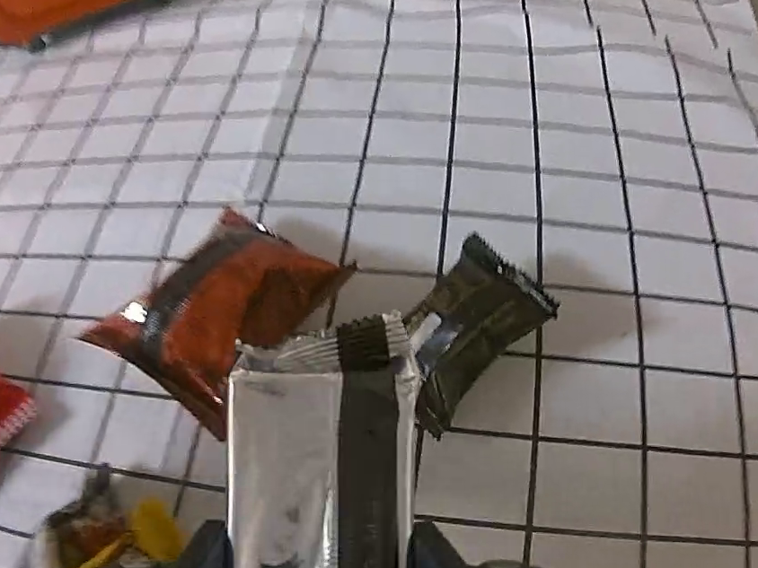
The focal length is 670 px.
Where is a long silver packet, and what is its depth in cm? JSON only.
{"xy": [322, 412], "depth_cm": 14.2}
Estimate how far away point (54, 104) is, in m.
0.425
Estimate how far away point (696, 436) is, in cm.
24.9
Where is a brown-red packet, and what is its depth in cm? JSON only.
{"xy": [247, 286], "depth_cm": 26.3}
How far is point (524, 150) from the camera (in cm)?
33.7
